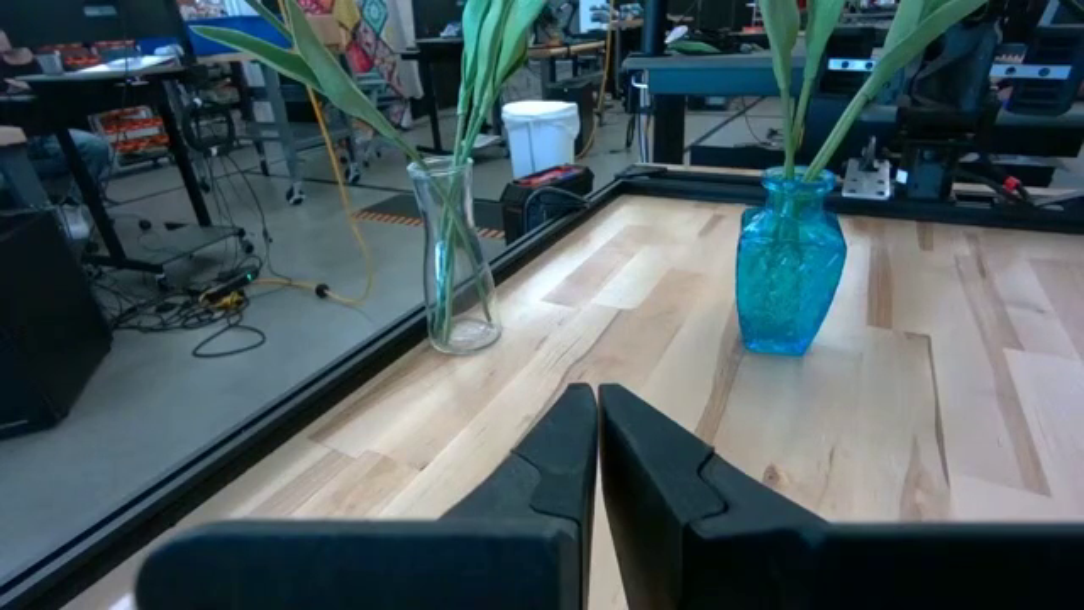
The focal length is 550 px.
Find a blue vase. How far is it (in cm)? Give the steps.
Position in the image: (791, 246)
Opposite edges: (779, 352), (802, 167)
Span in pixels = sqrt((802 - 779)**2 + (352 - 167)**2) = 186 px
True span ~ 12.8 cm
Depth = focal length * true span / span in pixels = 550 * 12.8 / 186 = 37.8 cm
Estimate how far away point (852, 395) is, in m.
0.35
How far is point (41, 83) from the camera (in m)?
2.26
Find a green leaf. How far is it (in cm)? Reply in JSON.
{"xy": [283, 60], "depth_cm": 28.4}
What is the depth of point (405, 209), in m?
3.57
